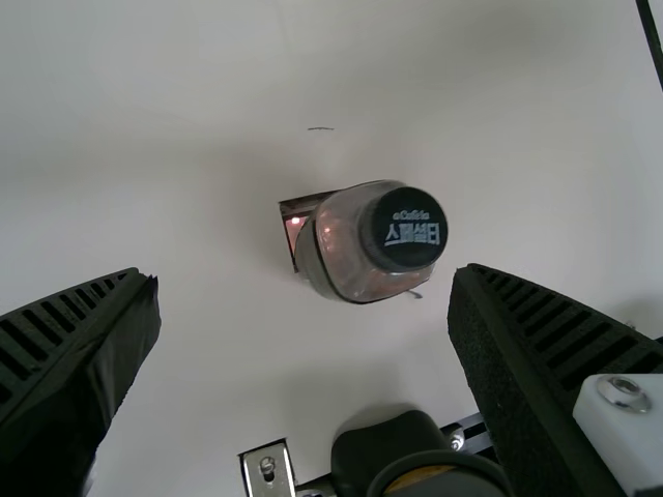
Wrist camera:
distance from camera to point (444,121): 0.38 meters.
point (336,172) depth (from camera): 0.35 meters.
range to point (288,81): 0.35 meters.
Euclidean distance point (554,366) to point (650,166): 0.48 meters.
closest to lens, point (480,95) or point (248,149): Point (248,149).
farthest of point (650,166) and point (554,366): Point (650,166).
